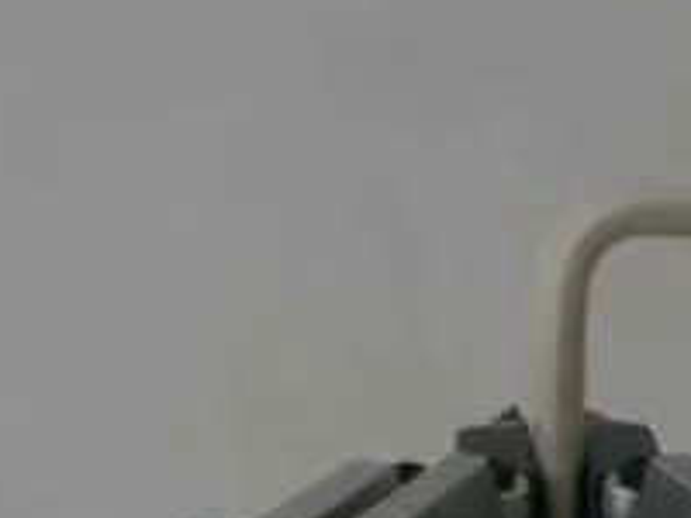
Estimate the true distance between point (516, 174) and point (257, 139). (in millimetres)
112 millimetres

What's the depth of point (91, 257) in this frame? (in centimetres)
51.3 centimetres

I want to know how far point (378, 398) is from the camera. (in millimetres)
507 millimetres

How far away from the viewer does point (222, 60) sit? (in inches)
19.3 inches

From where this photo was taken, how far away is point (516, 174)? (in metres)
0.482 metres

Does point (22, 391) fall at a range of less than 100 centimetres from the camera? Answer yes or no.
yes

